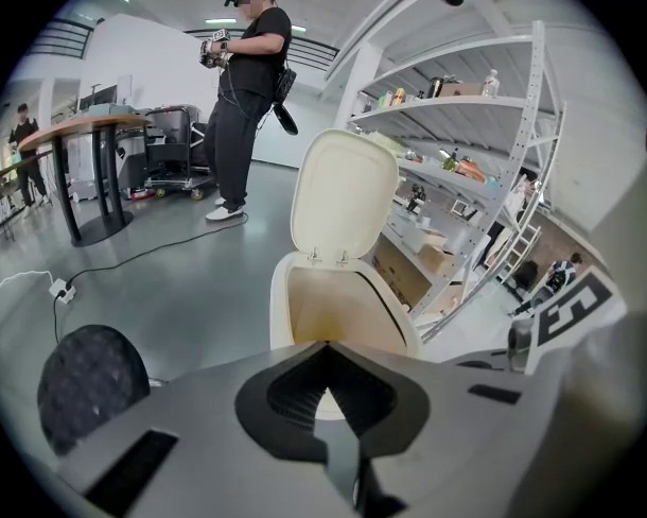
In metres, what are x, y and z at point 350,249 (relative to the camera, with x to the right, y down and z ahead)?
(0.059, -0.020, 0.343)

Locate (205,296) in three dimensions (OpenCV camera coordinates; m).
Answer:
(-0.495, 0.155, 0.576)

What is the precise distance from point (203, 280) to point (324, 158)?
0.724 m

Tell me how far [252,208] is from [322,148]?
1355 millimetres

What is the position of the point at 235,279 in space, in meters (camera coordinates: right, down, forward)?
(-0.414, 0.096, 0.703)

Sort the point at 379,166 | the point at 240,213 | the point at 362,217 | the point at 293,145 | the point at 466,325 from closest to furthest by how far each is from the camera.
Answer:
the point at 379,166 < the point at 362,217 < the point at 240,213 < the point at 466,325 < the point at 293,145

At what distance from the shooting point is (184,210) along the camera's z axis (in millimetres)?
1049

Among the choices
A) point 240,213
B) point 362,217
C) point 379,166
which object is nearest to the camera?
point 379,166

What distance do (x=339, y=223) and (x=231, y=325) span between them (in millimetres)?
536

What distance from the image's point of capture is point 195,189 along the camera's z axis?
115.7cm

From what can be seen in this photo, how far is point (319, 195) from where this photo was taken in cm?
27.7

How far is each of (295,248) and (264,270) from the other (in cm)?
29.1

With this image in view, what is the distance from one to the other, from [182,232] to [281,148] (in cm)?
436.2

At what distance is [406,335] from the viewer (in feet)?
0.766

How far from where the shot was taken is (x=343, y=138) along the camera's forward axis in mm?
229

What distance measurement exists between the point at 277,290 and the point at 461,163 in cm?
92.4

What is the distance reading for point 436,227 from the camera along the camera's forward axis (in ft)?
2.923

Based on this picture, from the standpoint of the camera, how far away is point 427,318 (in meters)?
0.983

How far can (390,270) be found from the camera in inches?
43.15

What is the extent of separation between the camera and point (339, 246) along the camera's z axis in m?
0.336

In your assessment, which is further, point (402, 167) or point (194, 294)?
point (402, 167)

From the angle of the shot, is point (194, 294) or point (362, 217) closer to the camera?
point (362, 217)

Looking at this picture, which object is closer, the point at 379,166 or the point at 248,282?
the point at 379,166
